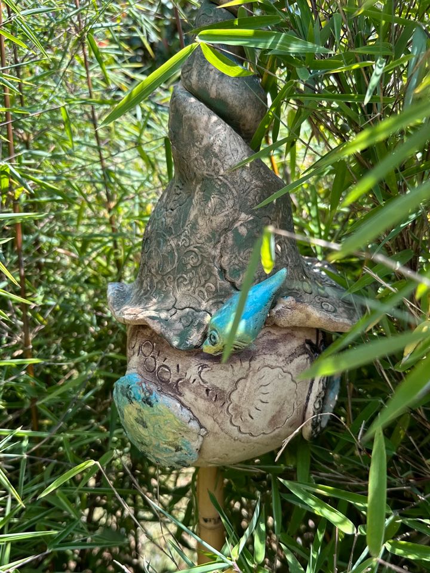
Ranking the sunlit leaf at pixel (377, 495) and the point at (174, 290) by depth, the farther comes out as the point at (174, 290).
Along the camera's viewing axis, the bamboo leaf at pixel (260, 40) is 28 inches out.
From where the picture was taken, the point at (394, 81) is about 31 inches away.
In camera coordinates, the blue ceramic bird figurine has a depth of 30 inches.
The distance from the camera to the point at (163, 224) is 32 inches.
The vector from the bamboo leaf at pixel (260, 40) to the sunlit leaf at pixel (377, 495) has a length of 13 inches.
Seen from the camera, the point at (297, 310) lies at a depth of 31 inches.
